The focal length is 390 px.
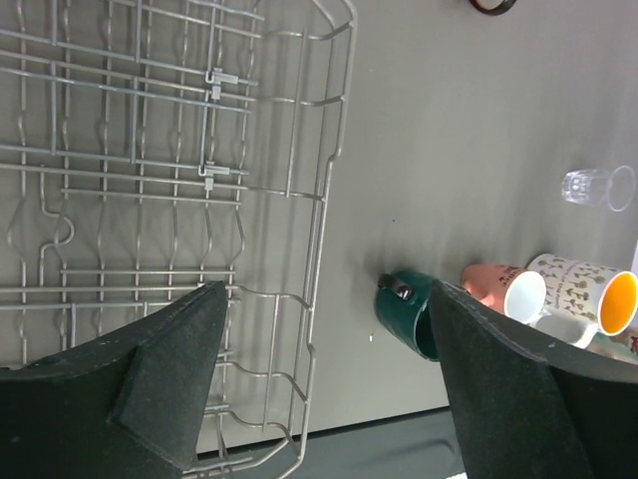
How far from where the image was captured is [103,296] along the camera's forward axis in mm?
352

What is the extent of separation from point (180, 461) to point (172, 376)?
0.026m

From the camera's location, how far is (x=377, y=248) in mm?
472

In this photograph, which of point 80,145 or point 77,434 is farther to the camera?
point 80,145

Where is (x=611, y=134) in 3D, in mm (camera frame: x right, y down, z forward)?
(462, -170, 619)

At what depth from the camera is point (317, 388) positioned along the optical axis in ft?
1.554

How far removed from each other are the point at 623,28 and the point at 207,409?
783mm

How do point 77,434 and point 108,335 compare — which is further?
point 108,335

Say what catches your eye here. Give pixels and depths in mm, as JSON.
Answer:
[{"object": "green mug", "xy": [404, 309], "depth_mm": 426}]

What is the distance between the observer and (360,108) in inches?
16.86

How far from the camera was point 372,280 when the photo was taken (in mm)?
478

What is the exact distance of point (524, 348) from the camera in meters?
0.082

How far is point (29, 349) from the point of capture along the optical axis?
33.5cm

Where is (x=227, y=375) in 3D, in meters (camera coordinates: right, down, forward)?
(-0.105, 0.147, 0.421)

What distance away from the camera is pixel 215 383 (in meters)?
0.416

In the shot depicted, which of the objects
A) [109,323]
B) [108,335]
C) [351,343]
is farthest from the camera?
[351,343]

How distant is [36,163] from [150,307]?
15.6 centimetres

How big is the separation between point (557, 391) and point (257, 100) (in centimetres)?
37.0
